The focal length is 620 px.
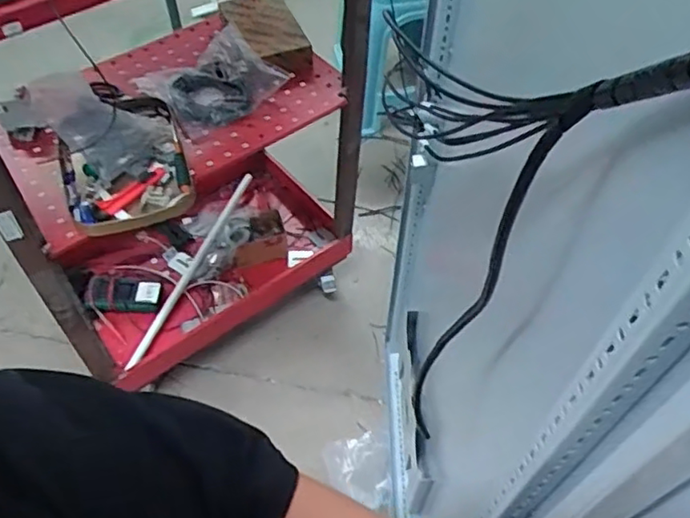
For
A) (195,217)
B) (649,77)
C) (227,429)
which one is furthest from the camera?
(195,217)

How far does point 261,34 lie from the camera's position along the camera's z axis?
116.0 cm

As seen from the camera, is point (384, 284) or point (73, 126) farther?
point (384, 284)

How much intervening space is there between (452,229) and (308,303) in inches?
27.51

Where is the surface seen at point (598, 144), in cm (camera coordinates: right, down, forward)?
(12.8, -5.8, 31.3)

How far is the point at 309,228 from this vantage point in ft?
5.215

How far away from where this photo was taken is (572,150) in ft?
1.141

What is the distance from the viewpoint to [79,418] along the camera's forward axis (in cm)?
27.5

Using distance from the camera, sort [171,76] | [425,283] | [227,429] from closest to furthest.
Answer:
1. [227,429]
2. [425,283]
3. [171,76]

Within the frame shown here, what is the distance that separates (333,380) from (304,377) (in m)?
0.068

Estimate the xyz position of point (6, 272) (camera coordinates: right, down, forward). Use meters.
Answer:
(-0.904, 0.035, 1.657)

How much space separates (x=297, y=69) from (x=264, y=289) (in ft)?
1.664

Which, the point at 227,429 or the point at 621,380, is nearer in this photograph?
the point at 621,380

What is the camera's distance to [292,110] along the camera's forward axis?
1.123 meters

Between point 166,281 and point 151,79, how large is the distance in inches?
19.22

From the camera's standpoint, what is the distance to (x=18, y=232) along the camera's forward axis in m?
0.876

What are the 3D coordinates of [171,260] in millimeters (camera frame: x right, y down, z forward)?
(-419, 3, 1494)

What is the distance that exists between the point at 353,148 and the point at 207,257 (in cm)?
44.4

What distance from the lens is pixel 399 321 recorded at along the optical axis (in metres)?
1.166

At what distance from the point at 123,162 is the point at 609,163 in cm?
89.3

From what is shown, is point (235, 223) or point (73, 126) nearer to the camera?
point (73, 126)

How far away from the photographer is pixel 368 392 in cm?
143.9

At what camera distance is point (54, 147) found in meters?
1.070
